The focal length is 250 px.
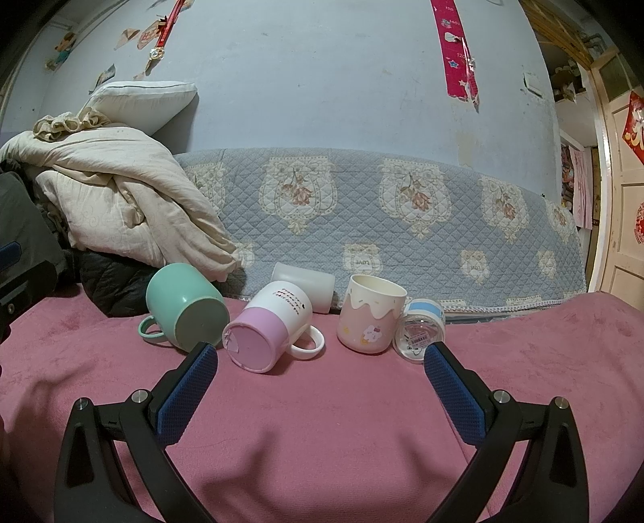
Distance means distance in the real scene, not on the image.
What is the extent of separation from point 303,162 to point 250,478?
622 millimetres

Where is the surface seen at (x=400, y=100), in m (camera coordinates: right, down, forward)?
(0.237, -0.513, 0.585)

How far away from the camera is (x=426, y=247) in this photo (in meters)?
0.549

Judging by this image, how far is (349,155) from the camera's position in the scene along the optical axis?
0.574 metres

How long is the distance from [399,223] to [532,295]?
44.3 centimetres

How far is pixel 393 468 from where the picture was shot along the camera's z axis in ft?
0.468

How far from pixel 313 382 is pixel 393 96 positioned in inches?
29.94

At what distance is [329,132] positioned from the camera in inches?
24.79

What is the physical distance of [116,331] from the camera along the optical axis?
0.784 ft

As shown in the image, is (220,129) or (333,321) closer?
(333,321)

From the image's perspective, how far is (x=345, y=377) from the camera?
26.4 cm

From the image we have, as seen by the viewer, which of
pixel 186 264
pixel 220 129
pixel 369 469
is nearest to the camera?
pixel 369 469

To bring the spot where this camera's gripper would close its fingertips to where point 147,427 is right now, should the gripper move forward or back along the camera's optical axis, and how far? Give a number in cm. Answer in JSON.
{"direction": "back", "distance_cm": 8.2}

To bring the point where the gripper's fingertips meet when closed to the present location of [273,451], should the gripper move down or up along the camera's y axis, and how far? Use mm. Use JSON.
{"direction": "down", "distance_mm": 103}

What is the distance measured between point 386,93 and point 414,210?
0.390 m

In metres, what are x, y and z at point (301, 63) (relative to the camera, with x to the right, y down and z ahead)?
(-0.063, -0.656, 0.576)

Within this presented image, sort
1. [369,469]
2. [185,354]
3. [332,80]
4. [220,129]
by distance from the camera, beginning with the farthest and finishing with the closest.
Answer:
[220,129] > [332,80] > [185,354] > [369,469]

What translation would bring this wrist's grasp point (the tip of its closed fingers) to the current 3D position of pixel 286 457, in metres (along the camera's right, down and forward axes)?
(-0.028, 0.106, 0.020)

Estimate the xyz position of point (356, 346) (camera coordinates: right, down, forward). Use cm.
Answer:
(4.6, 10.1, 31.7)

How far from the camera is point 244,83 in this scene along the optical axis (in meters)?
0.602

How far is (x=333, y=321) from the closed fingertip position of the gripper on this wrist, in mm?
282

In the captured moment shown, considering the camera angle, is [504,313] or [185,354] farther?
[504,313]

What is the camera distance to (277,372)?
0.255 m

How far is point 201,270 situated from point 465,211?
62.0cm

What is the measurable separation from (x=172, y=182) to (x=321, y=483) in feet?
1.536

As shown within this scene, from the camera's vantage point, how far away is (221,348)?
273 millimetres

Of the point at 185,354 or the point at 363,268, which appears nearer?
the point at 185,354
